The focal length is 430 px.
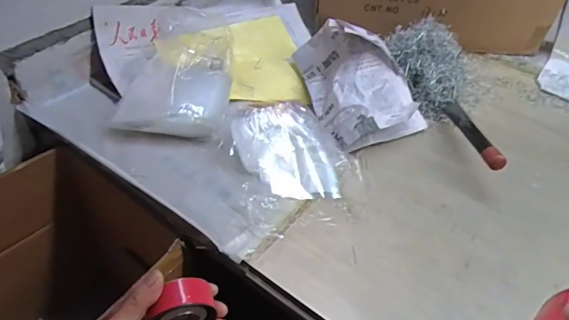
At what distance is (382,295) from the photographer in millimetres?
558

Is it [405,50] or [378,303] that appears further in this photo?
[405,50]

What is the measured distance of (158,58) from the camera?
852mm

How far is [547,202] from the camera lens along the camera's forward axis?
687 mm

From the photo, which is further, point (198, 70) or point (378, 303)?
point (198, 70)

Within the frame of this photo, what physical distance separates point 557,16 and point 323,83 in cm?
62.3

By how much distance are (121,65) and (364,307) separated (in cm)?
65.5

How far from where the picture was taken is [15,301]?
0.802 meters

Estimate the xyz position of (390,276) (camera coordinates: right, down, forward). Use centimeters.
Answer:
(14.3, 15.7, 57.6)

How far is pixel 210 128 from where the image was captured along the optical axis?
2.383ft

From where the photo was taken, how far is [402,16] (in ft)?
3.335

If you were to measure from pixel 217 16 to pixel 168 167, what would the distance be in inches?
14.71

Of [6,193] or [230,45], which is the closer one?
[6,193]

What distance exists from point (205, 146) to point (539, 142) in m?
0.625

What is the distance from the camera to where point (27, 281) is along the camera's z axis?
2.620 feet

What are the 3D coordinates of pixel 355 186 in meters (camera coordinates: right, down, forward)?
(0.114, 0.042, 0.687)

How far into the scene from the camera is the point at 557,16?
1014 millimetres

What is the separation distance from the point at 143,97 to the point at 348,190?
411 millimetres

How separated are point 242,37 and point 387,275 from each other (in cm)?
58.8

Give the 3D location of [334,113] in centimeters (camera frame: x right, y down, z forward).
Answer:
(9.1, -8.5, 78.0)

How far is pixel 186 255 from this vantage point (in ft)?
2.042

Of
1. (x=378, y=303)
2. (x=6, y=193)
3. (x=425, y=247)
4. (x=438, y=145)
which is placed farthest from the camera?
(x=438, y=145)

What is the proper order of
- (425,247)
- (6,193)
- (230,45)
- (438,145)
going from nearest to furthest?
(425,247) < (6,193) < (438,145) < (230,45)
